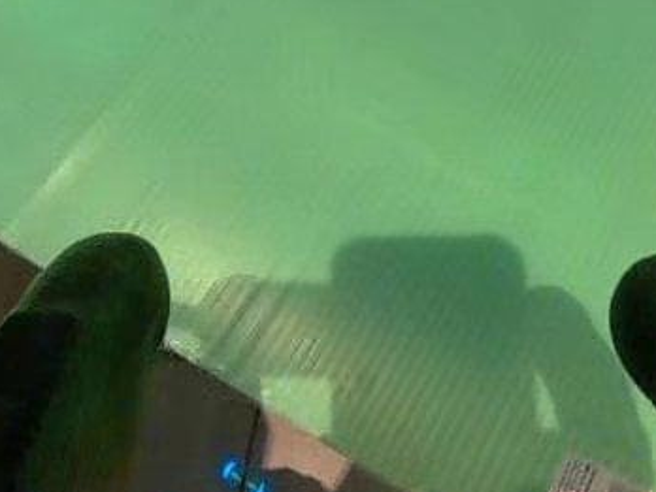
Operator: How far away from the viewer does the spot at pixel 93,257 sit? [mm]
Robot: 95 millimeters from the camera.
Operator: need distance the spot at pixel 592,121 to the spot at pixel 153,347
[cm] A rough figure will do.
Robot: 16 centimeters or so.
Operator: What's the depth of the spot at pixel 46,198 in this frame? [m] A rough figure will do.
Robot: 0.21 meters.
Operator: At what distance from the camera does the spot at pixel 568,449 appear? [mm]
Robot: Looks like 186 millimeters.
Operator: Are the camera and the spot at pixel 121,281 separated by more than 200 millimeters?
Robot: no
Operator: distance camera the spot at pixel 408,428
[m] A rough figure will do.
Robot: Maybe 0.19 meters.
